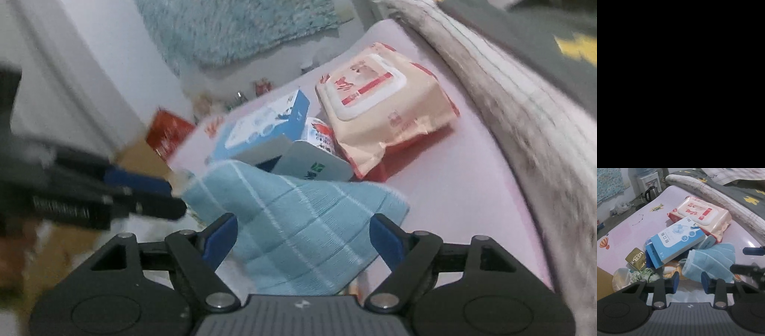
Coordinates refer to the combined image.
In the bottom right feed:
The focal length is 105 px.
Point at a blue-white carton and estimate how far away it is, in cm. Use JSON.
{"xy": [675, 240], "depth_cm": 22.7}
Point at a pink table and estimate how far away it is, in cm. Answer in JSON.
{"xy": [633, 226], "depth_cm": 38.4}
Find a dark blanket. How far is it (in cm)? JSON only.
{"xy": [752, 200], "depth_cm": 37.0}
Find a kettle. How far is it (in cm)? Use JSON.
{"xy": [650, 192], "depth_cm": 116.8}
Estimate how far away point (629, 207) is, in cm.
127.6
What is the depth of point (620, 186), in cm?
108.4
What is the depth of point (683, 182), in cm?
44.1
